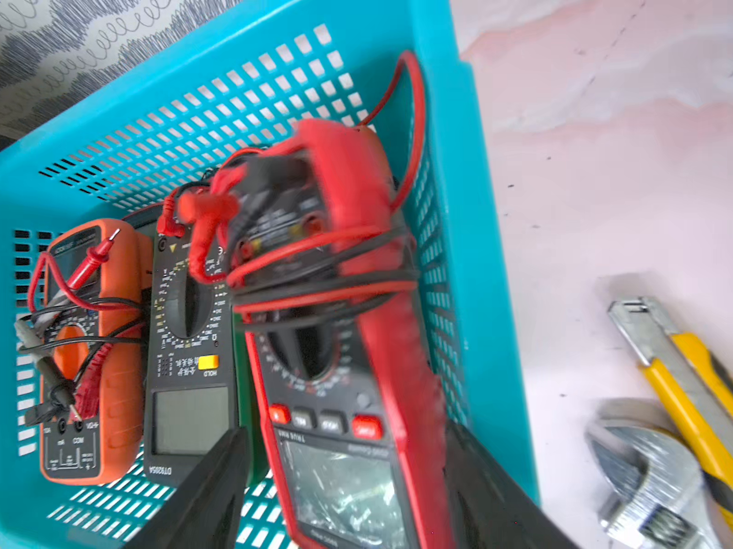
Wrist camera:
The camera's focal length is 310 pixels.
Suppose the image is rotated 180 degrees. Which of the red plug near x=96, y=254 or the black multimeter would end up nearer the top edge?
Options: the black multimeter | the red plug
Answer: the black multimeter
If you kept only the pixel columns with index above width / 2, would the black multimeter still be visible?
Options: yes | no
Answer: no
